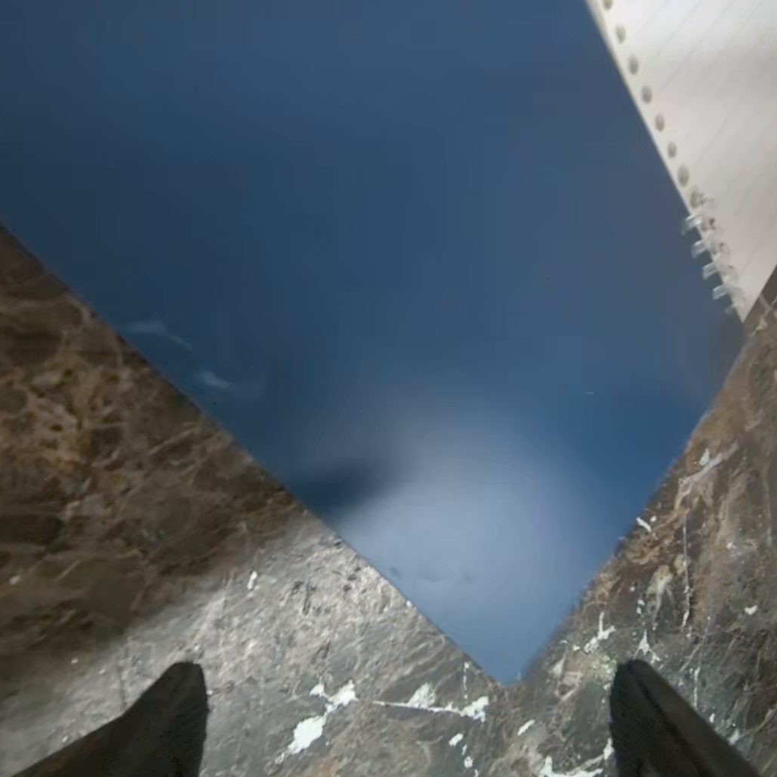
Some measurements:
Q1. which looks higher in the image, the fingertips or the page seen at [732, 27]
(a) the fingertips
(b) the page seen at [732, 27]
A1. b

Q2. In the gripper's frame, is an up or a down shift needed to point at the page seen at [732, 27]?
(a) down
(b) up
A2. b

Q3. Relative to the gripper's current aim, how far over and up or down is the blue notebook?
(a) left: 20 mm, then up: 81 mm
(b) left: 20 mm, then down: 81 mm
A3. a

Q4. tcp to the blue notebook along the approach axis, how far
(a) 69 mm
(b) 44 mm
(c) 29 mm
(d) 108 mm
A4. a

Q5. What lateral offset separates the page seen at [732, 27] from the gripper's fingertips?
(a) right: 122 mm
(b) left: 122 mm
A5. a

